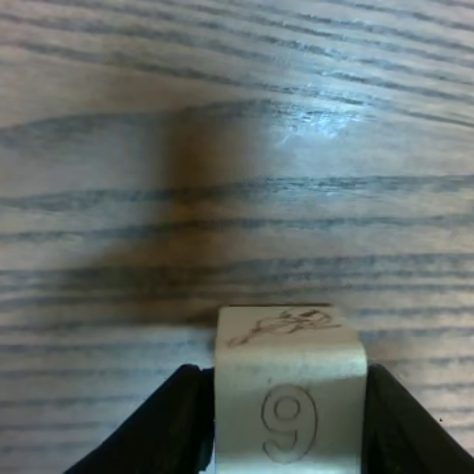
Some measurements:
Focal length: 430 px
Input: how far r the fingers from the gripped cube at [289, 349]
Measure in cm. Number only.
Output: 1.5
